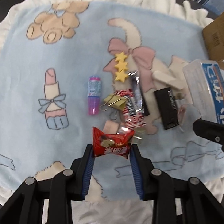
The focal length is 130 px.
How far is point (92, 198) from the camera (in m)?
0.164
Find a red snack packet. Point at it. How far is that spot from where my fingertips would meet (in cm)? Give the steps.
Where the fingertips would meet: at (111, 148), depth ≈ 13.1 cm
Red snack packet: at (112, 145), depth ≈ 10.5 cm
Forward = object depth − fingertip depth = 10.5 − 13.1 = -2.6 cm
Right of the fingertips ≈ 0.0 cm
Down from the fingertips ≈ -0.9 cm
Straight-line distance = √(forward² + right² + down²) = √((-2.6)² + 0.0² + (-0.9)²) = 2.8 cm
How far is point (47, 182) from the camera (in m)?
0.069
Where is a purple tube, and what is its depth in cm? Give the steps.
Location: (94, 95)
Opposite edges: (93, 115), (95, 76)
Span in the image = √((95 − 93)² + (115 − 76)²) = 39 px
Physical span ≈ 5.3 cm
Distance = focal length × physical span / span in the image = 130 × 5.3 / 39 = 17.7 cm
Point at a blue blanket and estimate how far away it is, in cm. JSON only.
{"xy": [28, 122], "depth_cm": 15.9}
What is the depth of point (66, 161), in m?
0.165
